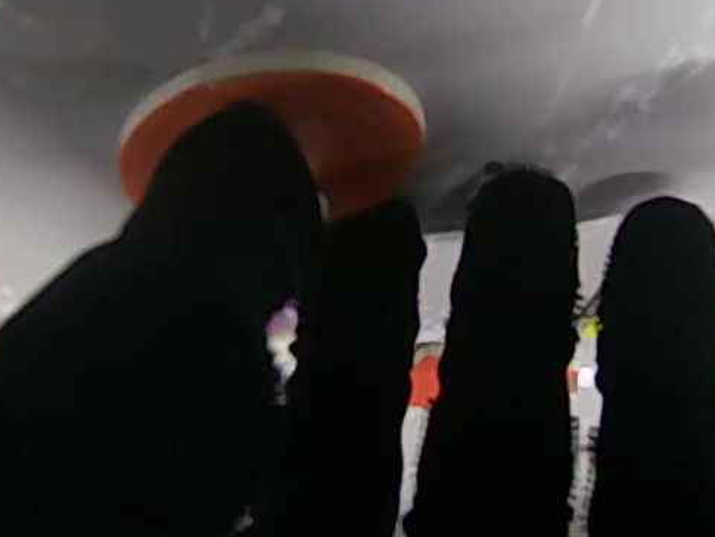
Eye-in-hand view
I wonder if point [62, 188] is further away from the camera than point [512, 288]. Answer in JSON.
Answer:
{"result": true}
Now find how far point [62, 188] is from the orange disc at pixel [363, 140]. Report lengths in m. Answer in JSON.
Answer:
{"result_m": 0.051}
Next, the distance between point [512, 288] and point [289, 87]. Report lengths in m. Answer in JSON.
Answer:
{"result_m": 0.041}
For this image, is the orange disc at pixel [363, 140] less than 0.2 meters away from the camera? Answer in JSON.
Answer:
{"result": true}
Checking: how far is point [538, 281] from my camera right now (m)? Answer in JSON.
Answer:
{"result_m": 0.112}
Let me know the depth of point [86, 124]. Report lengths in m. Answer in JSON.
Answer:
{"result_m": 0.119}
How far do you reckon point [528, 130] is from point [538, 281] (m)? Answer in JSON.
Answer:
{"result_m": 0.022}
